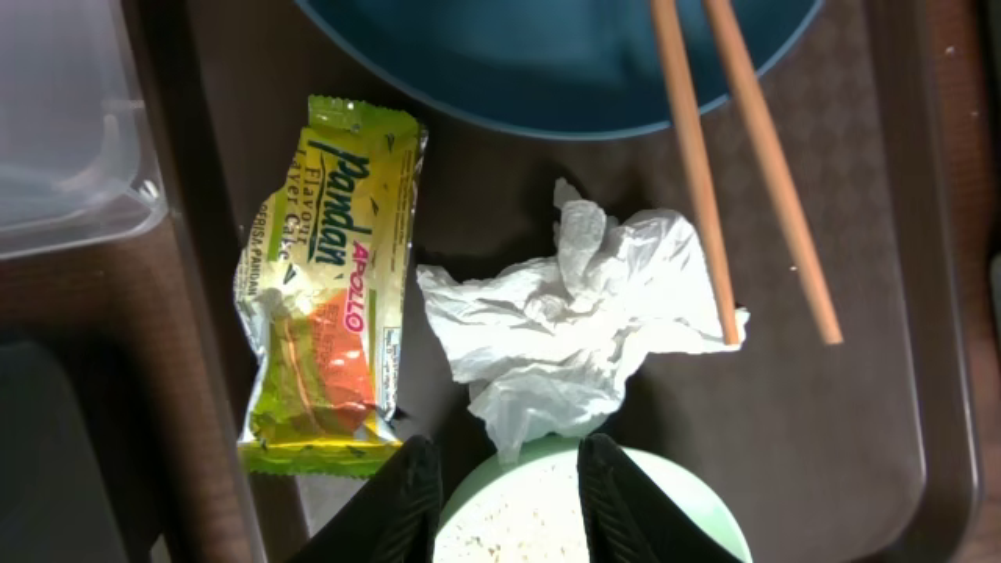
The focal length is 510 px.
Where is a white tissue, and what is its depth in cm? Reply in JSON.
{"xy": [551, 329], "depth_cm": 18.2}
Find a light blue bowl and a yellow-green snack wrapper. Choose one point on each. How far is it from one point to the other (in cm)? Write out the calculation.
Light blue bowl: at (537, 68), depth ~ 19.3 cm
Yellow-green snack wrapper: at (321, 271), depth ~ 18.2 cm
Difference across the image ~ 11.0 cm
Depth difference = 19.3 - 18.2 = 1.1 cm
Total distance = sqrt(difference across the image**2 + depth difference**2) = sqrt(11.0**2 + 1.1**2) = 11.1 cm
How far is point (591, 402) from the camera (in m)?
0.173
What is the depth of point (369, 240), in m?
0.180
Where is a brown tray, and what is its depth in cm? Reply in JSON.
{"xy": [821, 432], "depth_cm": 22.4}
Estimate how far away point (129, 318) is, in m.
0.175
